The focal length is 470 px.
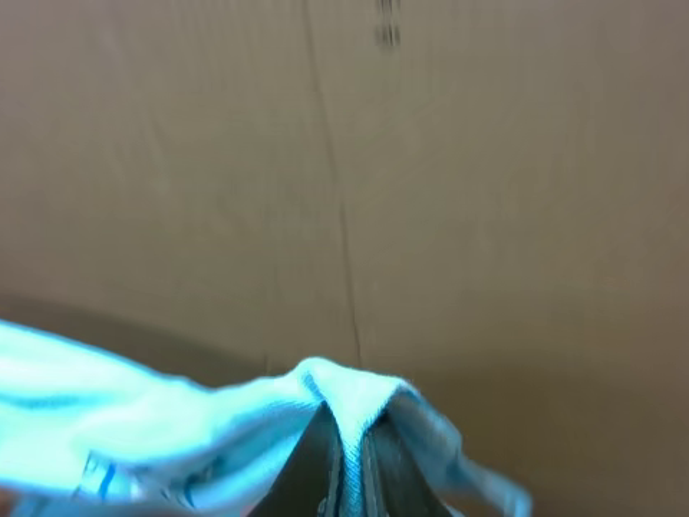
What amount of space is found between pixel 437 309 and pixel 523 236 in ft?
0.294

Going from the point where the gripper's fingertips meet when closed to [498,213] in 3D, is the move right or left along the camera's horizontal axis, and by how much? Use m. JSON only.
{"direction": "right", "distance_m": 0.098}

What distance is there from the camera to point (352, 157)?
304mm

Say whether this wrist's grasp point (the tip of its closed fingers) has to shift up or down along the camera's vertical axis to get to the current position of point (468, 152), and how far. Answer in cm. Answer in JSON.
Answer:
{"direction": "up", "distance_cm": 9.8}

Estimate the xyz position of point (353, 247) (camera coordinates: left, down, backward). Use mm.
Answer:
(-7, -8, -344)

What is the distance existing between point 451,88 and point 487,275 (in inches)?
5.14

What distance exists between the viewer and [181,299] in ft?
1.426

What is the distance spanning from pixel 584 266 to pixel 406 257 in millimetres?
117

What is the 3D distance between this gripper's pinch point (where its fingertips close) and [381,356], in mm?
317

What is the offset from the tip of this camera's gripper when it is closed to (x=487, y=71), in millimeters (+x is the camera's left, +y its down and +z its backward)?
(-78, -137, -158)

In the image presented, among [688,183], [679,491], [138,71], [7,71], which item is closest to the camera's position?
[688,183]

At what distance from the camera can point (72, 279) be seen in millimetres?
467

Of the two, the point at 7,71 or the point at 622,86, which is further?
the point at 7,71

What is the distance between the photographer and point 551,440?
404 millimetres

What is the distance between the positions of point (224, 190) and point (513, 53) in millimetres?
215

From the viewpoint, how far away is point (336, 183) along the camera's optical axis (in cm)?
31.8

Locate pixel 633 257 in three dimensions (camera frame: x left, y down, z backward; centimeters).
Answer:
(-18.0, 0.0, -28.6)

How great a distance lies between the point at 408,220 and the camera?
0.318 metres

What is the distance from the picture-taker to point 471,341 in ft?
1.196

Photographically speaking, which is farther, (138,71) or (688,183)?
(138,71)

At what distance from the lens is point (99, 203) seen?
393mm

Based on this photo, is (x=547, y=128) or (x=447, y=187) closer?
(x=547, y=128)

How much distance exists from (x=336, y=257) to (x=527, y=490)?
312 mm

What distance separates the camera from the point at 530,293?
323mm

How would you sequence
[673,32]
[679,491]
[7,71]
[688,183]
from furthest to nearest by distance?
[679,491] > [7,71] > [688,183] > [673,32]

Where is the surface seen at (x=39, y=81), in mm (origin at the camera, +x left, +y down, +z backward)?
(222, -129, -338)

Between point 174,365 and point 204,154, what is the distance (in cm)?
26.3
